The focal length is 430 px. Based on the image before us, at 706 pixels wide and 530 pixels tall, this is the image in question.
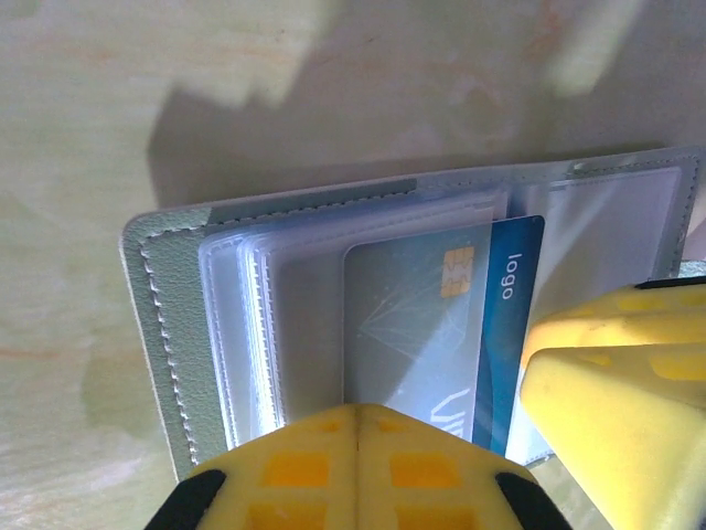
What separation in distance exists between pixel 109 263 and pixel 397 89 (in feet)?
0.208

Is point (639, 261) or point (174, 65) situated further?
point (639, 261)

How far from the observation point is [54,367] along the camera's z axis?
0.076m

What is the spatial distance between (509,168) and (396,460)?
71 mm

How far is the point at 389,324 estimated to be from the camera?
89 mm

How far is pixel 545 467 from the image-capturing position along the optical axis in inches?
6.45

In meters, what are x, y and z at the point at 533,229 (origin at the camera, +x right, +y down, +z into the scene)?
(0.043, -0.008, 0.102)

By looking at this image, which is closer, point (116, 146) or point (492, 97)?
point (116, 146)

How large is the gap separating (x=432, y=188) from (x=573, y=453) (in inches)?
2.45

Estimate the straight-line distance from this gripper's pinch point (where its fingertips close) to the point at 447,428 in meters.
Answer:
0.030

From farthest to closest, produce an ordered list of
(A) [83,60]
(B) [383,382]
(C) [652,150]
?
(C) [652,150], (B) [383,382], (A) [83,60]

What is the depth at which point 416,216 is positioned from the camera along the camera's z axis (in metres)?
0.084

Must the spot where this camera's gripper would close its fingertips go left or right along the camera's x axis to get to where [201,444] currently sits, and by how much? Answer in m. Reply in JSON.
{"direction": "left", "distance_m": 0.031}

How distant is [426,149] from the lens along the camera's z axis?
0.311ft

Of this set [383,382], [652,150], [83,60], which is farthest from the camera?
[652,150]

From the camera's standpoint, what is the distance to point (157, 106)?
0.070m

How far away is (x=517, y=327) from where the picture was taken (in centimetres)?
11.1

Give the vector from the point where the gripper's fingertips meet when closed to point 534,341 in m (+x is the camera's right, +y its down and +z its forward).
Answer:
(0.046, -0.010, 0.018)

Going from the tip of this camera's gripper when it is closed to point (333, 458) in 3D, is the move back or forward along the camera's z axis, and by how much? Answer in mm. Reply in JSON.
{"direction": "back", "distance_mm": 27}

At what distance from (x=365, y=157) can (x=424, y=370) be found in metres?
0.049

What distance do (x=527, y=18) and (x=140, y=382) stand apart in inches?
4.41

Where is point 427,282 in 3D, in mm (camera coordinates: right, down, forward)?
(15, 4, 90)

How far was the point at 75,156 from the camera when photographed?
0.221 feet

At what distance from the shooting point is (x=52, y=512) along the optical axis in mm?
85

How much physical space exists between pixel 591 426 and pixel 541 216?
0.155 ft

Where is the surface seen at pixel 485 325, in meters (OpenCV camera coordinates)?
(0.032, 0.014, 0.104)

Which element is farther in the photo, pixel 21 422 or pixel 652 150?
pixel 652 150
